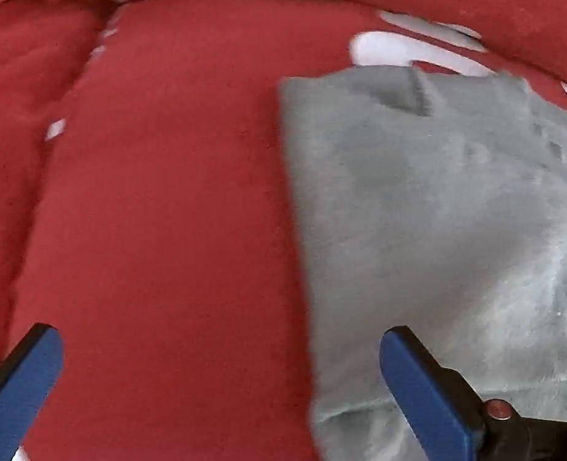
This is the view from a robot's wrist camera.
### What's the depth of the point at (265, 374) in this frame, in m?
0.15 m

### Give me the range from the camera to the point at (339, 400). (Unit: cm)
15 cm

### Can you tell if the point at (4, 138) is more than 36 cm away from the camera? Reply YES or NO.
NO

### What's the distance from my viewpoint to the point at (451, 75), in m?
0.22 m

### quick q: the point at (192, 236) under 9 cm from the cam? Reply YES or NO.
NO

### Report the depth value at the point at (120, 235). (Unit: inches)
7 in

